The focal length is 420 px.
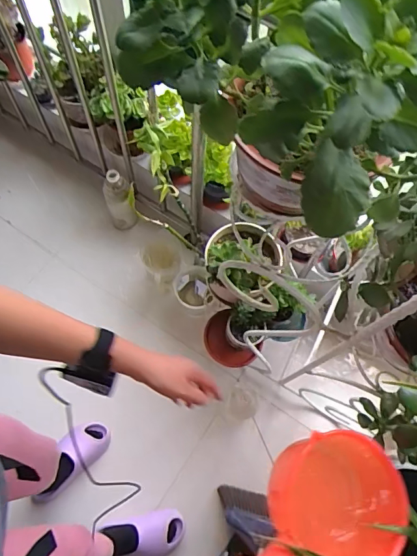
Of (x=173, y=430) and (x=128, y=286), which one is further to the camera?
(x=128, y=286)

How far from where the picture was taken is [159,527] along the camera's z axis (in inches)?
46.29

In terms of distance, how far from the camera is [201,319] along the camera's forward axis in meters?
1.463

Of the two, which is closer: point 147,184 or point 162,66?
point 162,66

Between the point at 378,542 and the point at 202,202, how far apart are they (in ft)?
3.378

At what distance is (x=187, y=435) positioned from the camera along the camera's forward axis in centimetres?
136.1

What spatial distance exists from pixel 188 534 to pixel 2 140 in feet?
5.513

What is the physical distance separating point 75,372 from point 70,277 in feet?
3.626

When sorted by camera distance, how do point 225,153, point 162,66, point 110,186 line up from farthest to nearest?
1. point 110,186
2. point 225,153
3. point 162,66

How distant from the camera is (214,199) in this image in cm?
134.9

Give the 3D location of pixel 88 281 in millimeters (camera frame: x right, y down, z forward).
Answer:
(-448, 13, 1570)

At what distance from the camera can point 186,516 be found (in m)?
1.245

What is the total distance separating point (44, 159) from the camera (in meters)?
1.727

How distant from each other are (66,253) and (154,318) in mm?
420

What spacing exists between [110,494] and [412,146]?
1236mm

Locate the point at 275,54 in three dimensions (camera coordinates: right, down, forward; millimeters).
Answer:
(48, -160, 299)

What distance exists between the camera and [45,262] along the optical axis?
1574mm

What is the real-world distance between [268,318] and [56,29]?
1047 mm

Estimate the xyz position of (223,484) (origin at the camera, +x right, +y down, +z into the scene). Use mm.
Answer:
(44, 625, 1271)

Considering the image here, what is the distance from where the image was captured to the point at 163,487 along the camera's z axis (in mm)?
1286

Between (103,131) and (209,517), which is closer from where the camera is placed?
(209,517)

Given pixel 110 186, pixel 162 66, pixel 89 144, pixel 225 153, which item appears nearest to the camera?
pixel 162 66

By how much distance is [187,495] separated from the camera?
4.164ft
